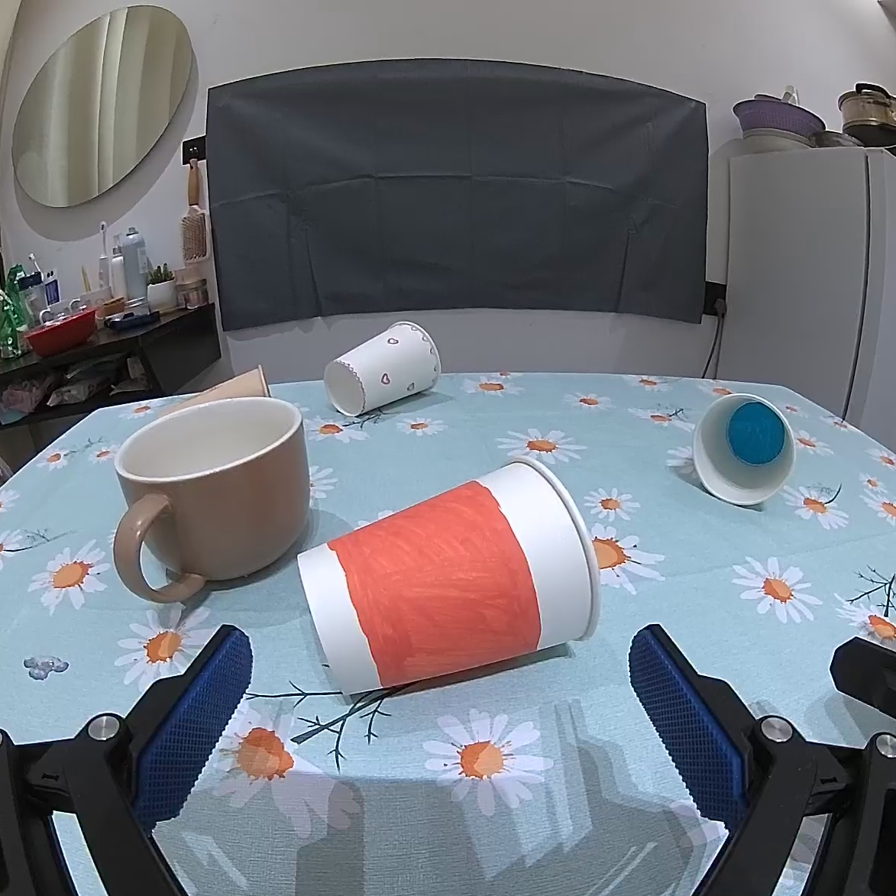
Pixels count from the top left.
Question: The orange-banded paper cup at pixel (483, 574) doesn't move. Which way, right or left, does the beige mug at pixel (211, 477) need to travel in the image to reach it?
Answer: right

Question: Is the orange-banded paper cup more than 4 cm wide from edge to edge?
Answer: yes

